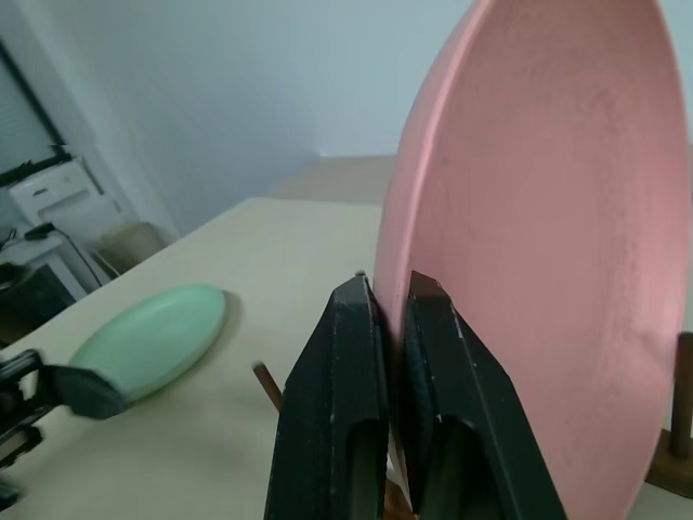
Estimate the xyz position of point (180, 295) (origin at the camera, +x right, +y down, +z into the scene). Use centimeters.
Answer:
(-21.6, 4.8, 57.2)

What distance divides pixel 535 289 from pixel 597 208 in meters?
0.054

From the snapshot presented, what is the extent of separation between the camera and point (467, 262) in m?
0.118

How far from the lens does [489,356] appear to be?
2.67 inches

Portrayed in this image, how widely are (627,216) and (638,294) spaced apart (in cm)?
3.6

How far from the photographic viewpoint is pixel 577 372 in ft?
0.573

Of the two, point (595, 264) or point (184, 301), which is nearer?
point (595, 264)

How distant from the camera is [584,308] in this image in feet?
0.583

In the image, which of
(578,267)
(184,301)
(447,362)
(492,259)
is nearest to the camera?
(447,362)

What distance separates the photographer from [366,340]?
68mm

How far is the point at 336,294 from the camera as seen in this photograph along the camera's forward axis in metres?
0.078

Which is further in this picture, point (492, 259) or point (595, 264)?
point (595, 264)

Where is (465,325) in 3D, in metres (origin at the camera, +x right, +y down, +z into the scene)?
(0.021, 0.011, 0.072)

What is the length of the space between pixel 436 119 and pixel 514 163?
0.070 metres

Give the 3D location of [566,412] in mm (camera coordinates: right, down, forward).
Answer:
(88, 60, 166)

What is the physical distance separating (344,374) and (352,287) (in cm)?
2.1

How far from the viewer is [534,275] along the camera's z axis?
0.494 feet

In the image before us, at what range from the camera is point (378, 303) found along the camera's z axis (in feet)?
0.258

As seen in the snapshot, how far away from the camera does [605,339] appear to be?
0.609ft

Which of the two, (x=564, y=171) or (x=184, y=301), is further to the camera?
(x=184, y=301)

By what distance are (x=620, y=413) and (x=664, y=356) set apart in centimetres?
3.2

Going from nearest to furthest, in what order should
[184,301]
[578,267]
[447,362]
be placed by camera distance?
[447,362] < [578,267] < [184,301]

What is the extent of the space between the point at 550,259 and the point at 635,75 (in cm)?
7.5
